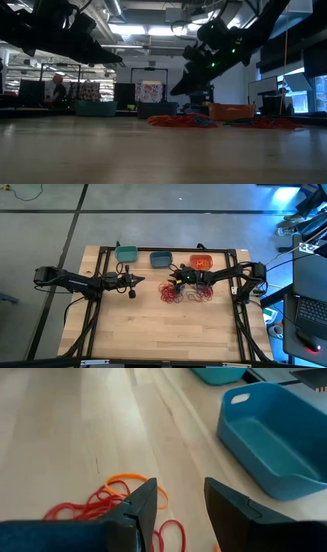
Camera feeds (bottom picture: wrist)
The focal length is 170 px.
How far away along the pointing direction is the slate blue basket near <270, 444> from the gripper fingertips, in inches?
5.5 in more.
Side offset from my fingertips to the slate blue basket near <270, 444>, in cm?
Maybe 14.9 cm to the right.
